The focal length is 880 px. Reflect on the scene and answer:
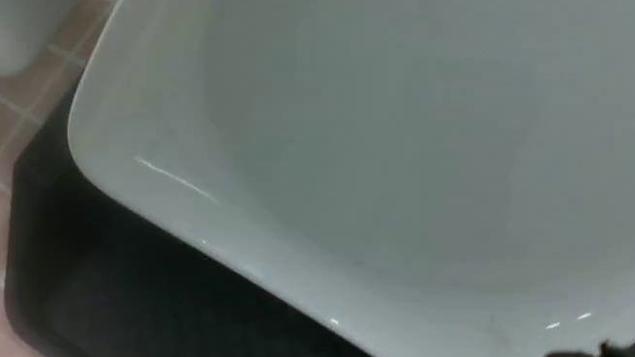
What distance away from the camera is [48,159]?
0.438m

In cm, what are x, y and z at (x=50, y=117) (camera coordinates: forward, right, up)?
(44.6, -13.6, 3.1)

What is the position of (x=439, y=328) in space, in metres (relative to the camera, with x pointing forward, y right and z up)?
(0.396, 0.054, -0.067)

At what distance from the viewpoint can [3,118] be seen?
1.588 feet

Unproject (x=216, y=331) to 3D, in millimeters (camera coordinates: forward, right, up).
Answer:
(429, -49, -75)

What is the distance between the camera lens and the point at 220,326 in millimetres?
429

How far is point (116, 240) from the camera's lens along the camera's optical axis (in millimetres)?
451

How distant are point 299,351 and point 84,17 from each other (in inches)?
8.91

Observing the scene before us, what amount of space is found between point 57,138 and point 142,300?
3.63 inches

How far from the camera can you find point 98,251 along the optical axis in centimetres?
45.0

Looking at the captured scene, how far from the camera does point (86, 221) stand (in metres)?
0.455

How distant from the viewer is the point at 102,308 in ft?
1.443

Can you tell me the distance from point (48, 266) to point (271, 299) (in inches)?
4.62

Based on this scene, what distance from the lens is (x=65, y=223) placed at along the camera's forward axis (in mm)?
448

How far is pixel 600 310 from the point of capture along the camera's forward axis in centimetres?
38.5
